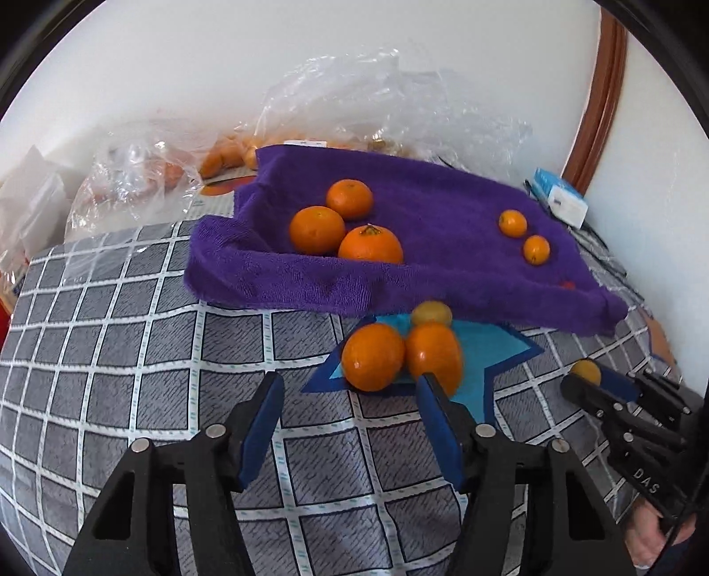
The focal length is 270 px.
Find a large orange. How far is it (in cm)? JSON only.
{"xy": [365, 243], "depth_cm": 16.2}
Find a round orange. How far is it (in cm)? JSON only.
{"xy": [372, 355], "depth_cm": 12.8}
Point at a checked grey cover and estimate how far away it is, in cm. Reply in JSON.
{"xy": [161, 344], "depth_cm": 13.3}
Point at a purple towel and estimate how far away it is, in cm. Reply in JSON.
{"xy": [442, 212], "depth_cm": 26.9}
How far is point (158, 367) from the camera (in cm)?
12.4
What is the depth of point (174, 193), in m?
0.20
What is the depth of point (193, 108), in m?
0.28
